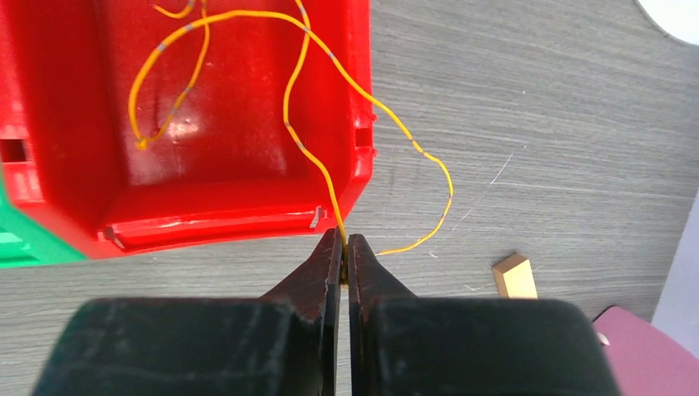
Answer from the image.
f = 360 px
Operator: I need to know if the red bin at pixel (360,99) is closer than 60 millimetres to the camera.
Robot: No.
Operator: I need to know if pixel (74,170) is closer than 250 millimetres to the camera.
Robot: Yes.
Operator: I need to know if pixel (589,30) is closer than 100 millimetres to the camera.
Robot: No.
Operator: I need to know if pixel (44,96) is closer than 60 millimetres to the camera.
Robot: No.
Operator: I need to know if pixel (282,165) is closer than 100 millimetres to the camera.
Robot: No.
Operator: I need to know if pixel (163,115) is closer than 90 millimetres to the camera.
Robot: No.
